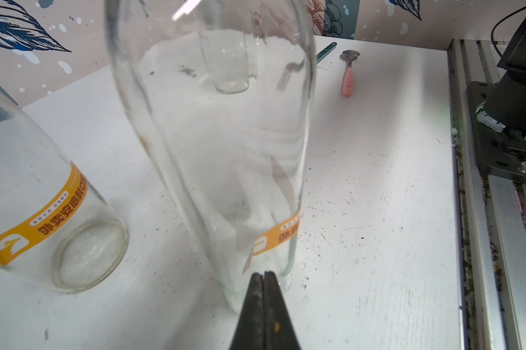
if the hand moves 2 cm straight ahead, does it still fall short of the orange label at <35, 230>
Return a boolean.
true
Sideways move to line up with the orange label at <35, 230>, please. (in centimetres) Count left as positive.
14.7
